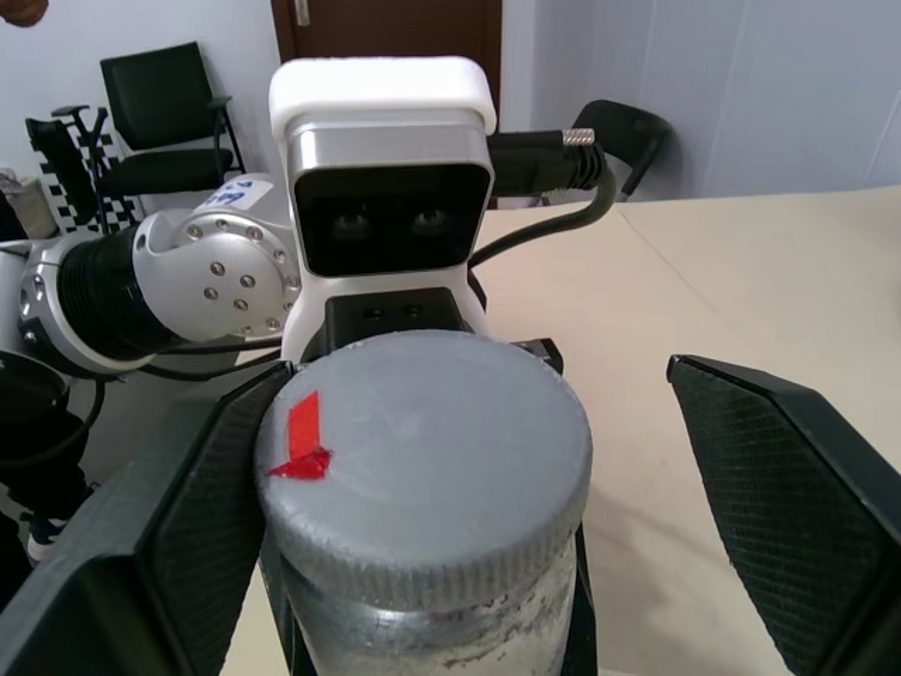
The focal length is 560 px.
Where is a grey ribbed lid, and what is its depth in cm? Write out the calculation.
Position in the image: (448, 499)
Edges: (256, 470), (589, 470)
Size in the image = 589 - 256 = 333 px
Real size ≈ 4.3 cm
Depth = focal length * real size / size in the image = 560 * 4.3 / 333 = 7.2 cm
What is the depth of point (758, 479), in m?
0.075
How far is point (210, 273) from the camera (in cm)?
22.1
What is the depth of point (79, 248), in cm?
24.6
